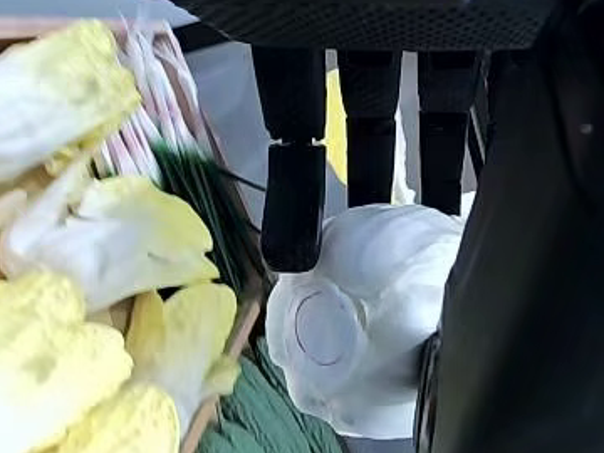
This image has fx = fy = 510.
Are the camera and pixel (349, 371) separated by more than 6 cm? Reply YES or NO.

YES

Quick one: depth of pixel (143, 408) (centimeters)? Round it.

40

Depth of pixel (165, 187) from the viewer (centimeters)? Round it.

62

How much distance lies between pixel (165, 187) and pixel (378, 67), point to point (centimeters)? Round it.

50

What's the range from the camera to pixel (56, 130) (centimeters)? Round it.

43

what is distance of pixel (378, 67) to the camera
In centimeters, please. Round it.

15

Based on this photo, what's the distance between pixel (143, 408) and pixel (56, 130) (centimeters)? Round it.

21

